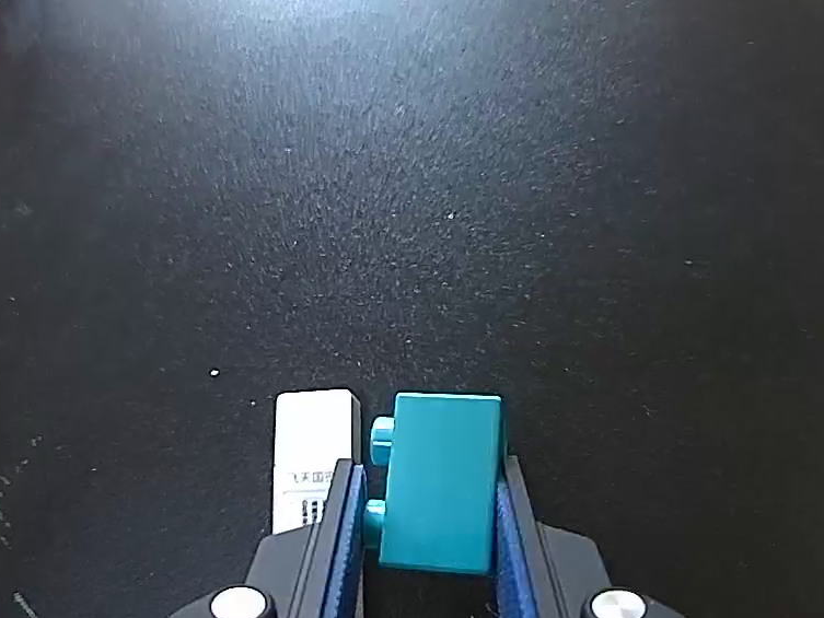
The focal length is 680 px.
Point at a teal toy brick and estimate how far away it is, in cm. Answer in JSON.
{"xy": [442, 443], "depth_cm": 11.5}
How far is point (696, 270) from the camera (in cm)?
16.8
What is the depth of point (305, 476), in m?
0.152
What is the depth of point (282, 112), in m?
0.216
